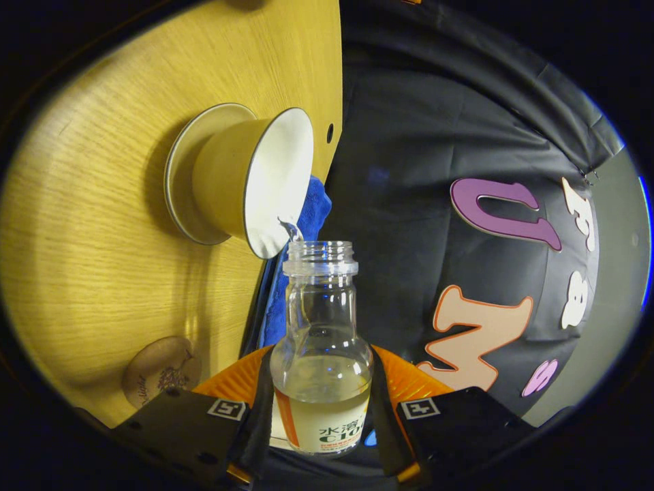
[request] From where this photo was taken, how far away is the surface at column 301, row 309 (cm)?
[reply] 9.7 cm.
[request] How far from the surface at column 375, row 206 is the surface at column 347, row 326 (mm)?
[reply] 513 mm.
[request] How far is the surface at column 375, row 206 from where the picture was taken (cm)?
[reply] 56.6 cm.
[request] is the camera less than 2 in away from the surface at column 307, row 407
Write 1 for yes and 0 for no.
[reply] 0
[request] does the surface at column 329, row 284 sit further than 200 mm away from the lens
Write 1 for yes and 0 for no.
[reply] 0
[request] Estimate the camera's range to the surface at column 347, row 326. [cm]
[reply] 10.0 cm.
